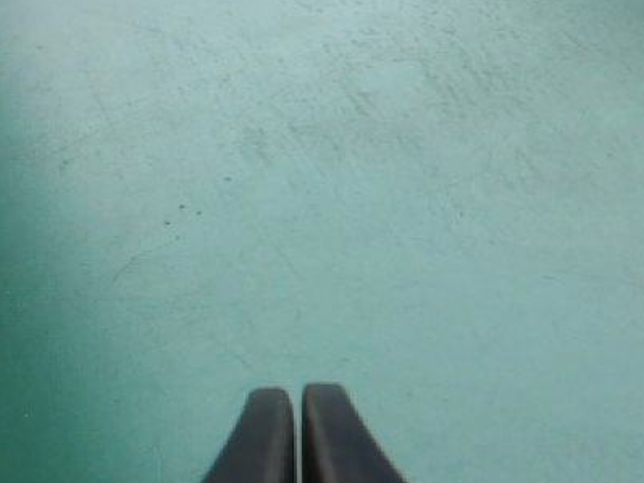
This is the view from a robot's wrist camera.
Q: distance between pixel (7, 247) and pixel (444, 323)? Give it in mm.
Somewhere around 215 mm.
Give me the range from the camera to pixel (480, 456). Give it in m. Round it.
Depth: 0.30 m.
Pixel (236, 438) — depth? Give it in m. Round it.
0.10 m or so.
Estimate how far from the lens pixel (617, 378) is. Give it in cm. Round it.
It's roughly 33 cm from the lens.
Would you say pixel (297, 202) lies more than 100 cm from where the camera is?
No
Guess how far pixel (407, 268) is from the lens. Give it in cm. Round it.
37 cm.
